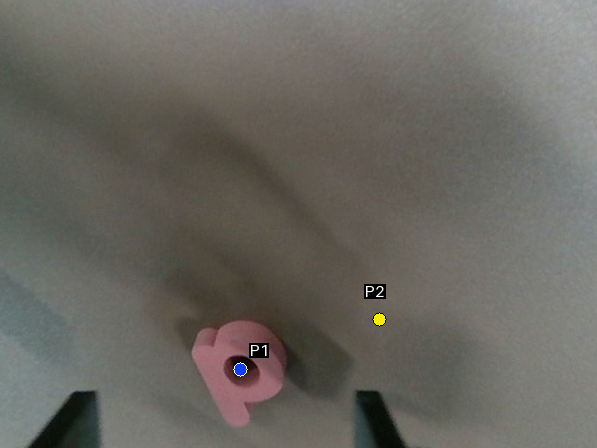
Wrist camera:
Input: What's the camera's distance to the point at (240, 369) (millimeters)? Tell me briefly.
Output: The camera is separated from the point at (240, 369) by 158 millimetres.
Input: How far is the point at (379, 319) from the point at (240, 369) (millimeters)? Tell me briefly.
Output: Measured point to point, the point at (379, 319) and the point at (240, 369) are 45 millimetres apart.
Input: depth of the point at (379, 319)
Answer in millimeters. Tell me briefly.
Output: Relative to the camera, the point at (379, 319) sits at a depth of 148 millimetres.
